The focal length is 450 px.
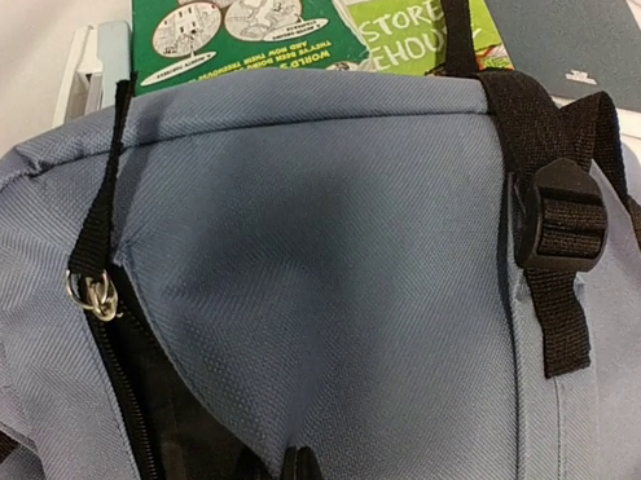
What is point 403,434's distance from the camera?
105 mm

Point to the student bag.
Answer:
(316, 277)

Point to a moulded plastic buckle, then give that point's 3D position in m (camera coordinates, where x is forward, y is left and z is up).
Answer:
[558,223], at (0.120, -0.071, 0.005)

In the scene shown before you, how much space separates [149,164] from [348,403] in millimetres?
80

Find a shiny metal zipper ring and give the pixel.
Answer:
(92, 294)

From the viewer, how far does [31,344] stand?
0.098 metres

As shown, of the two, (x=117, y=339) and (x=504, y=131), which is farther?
(x=504, y=131)

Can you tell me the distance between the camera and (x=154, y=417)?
99 mm

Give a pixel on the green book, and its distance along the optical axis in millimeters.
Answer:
(238, 5), 234 millimeters

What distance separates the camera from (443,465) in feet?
0.342

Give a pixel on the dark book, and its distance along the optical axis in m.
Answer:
(569, 18), 0.282 m

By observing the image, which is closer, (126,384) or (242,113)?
(126,384)

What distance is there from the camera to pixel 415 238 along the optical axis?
123 millimetres

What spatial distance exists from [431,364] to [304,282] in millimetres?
40

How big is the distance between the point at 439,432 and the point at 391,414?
0.015 m

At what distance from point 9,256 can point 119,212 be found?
1.35 inches

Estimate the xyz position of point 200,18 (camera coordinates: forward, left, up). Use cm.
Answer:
(23.7, 7.0, 13.2)

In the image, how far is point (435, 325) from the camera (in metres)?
0.116

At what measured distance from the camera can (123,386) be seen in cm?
9.7

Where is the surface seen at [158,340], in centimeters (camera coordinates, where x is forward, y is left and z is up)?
(10.0, 3.8, -2.4)

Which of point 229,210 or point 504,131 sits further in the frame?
point 504,131

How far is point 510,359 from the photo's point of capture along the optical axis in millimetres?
117
